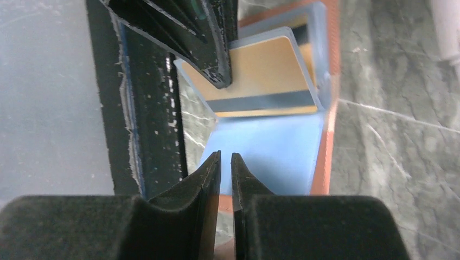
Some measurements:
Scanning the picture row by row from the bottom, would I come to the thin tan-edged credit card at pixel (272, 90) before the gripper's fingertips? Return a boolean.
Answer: false
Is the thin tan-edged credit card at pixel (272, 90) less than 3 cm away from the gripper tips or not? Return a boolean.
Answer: false
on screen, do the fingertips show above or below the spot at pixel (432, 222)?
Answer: above
